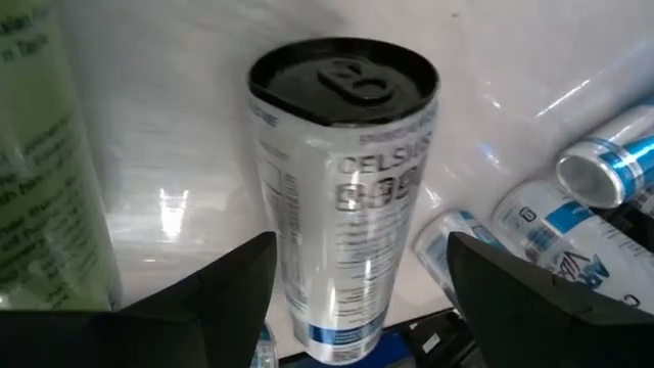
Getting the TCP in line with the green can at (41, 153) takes 0.058m left and 0.042m up.
